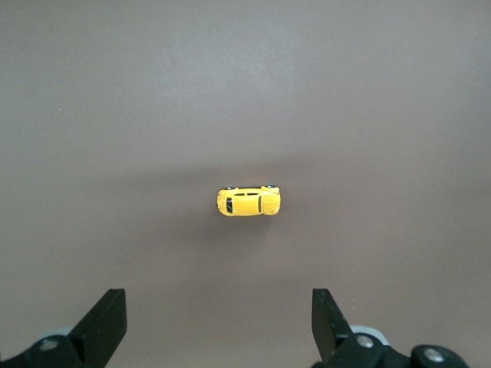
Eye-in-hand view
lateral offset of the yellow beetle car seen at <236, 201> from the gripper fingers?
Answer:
right: 0.4cm
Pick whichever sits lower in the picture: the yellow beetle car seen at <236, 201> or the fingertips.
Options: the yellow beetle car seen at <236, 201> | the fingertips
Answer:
the fingertips
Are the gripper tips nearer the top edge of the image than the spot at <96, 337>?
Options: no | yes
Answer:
yes
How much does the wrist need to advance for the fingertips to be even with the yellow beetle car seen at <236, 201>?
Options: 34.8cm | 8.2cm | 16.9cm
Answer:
34.8cm
